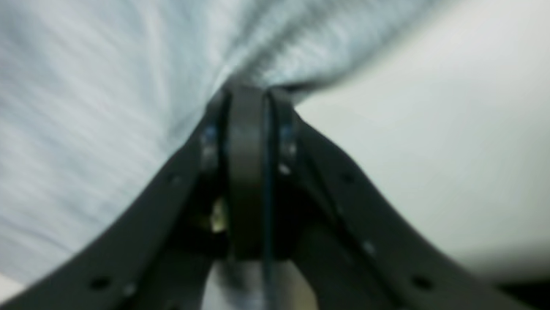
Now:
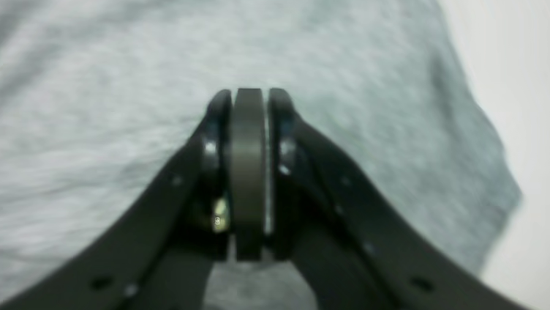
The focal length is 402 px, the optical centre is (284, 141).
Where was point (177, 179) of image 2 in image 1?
on the gripper
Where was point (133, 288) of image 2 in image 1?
on the gripper
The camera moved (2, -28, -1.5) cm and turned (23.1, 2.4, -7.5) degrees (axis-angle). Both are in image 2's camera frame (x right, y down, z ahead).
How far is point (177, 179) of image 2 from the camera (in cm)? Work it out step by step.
In image 1: it moves with the camera, so can't triangulate
Estimated depth ≈ 8.5 cm
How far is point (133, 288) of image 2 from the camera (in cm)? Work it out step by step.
In image 1: it moves with the camera, so can't triangulate
Estimated depth ≈ 5.8 cm
